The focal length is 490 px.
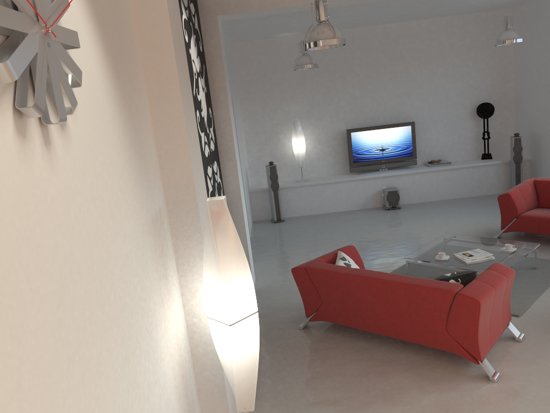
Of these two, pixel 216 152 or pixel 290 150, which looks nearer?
pixel 216 152

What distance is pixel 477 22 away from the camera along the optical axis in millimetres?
9534

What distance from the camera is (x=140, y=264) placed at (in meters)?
2.45

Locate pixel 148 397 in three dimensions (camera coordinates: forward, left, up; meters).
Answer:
(2.35, 0.61, -0.92)

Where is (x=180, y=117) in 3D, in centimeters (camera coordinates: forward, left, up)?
(296, 57, 54)

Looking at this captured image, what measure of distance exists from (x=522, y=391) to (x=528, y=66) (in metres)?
7.44

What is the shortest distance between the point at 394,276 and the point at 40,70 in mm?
3311

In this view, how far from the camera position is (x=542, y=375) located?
3.76 m

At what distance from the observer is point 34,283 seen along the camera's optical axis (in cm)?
145

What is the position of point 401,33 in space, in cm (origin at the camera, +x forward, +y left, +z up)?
(959, -248, 339)

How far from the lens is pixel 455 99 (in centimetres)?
985

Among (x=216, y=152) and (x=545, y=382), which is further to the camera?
(x=216, y=152)

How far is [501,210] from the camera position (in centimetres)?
684

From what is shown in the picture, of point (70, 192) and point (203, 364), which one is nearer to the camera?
point (70, 192)

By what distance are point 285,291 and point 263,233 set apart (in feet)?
9.40

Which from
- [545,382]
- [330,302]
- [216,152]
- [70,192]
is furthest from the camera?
[216,152]

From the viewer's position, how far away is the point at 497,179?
9.58m

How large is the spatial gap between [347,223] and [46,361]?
7.61 metres

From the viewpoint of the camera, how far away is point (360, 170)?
992 centimetres

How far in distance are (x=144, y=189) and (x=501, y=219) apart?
18.9 feet

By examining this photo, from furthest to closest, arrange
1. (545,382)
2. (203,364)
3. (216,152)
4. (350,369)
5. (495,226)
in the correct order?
(495,226), (216,152), (350,369), (545,382), (203,364)

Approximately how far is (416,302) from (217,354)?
1.67 metres

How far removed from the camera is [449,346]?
12.9 ft
